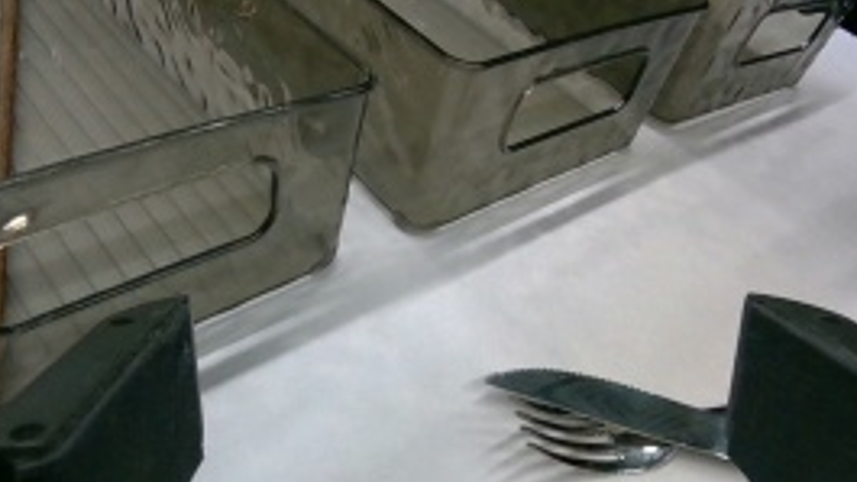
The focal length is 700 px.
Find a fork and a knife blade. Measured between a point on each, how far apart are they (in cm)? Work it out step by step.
Fork: pixel (590, 444), depth: about 22.3 cm
Knife blade: pixel (654, 418), depth: about 22.8 cm
Gap in the image plane: about 2.3 cm
Depth gap = 22.8 - 22.3 = 0.5 cm
Straight-line distance = sqrt(gap in the image plane^2 + depth gap^2) = sqrt(2.3^2 + 0.5^2) = 2.4 cm
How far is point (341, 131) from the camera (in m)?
0.21
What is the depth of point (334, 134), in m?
0.20
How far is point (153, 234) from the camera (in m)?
0.25
